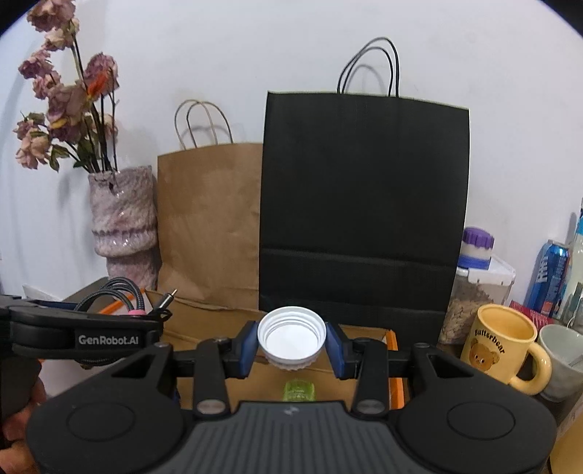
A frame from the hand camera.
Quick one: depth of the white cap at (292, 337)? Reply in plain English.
The white cap at (292, 337) sits 14.2 centimetres from the camera.
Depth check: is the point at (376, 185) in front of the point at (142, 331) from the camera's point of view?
no
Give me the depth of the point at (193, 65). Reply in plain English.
The point at (193, 65) appears at a camera distance of 37.5 centimetres.
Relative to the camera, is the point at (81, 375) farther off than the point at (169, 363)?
yes
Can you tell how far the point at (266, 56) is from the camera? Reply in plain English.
The range from the camera to the point at (266, 56) is 35.3 centimetres.
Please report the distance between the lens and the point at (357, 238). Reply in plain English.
The distance from the camera to the point at (357, 238) is 31.6 centimetres.
